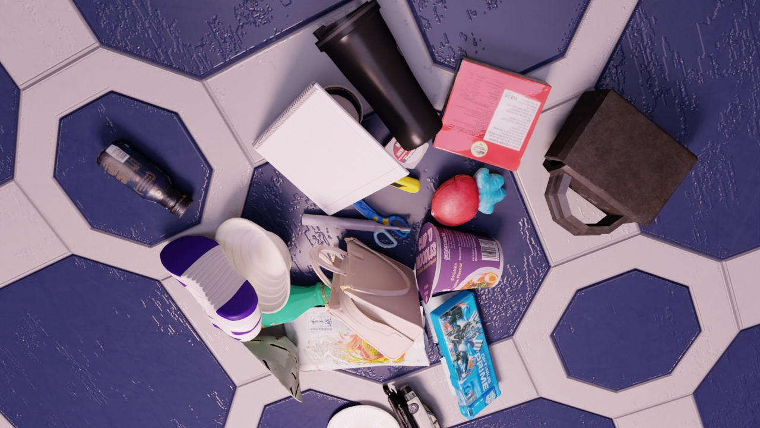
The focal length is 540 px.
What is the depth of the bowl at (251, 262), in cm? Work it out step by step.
Edges: (228, 219), (284, 305)
Real size: about 17.8 cm
Size in the image = sqrt((284 - 228)^2 + (305 - 219)^2) = 103 px
Depth = focal length * real size / size in the image = 540 * 17.8 / 103 = 93.3 cm
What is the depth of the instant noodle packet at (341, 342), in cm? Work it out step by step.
Edges: (288, 337), (424, 331)
Real size: about 25.8 cm
Size in the image = sqrt((424 - 288)^2 + (337 - 331)^2) = 136 px
Depth = focal length * real size / size in the image = 540 * 25.8 / 136 = 102.4 cm
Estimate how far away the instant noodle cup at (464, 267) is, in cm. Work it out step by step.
Edges: (414, 263), (503, 263)
Real size: about 14.9 cm
Size in the image = 503 - 414 = 89 px
Depth = focal length * real size / size in the image = 540 * 14.9 / 89 = 90.4 cm
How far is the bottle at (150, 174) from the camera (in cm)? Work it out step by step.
Edges: (103, 149), (188, 208)
Real size: about 17.2 cm
Size in the image = sqrt((188 - 103)^2 + (208 - 149)^2) = 103 px
Depth = focal length * real size / size in the image = 540 * 17.2 / 103 = 90.2 cm
